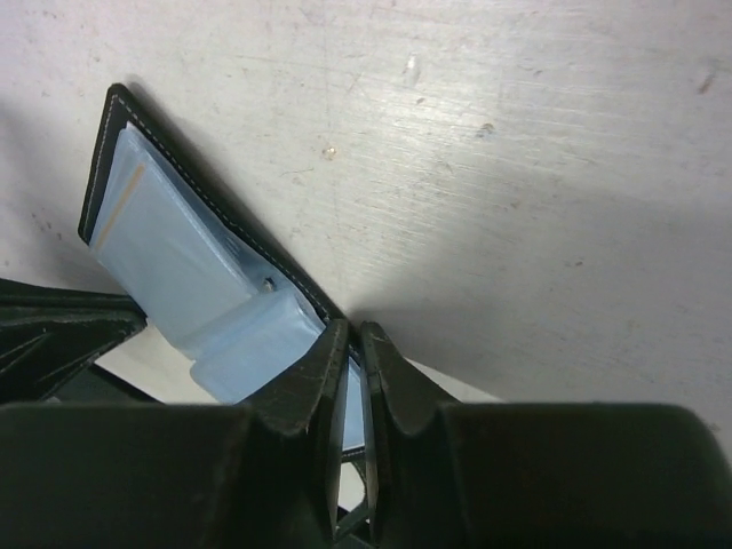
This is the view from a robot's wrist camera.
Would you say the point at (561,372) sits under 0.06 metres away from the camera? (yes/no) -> No.
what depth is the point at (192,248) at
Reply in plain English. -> About 0.151 metres from the camera.
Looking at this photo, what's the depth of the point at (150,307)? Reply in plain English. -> 0.193 metres, roughly.
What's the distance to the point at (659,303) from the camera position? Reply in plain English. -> Maybe 0.098 metres.
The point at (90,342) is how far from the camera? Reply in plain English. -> Maybe 0.202 metres.
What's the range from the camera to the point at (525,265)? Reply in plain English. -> Maybe 0.109 metres.
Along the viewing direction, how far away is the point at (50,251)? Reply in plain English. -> About 0.247 metres.
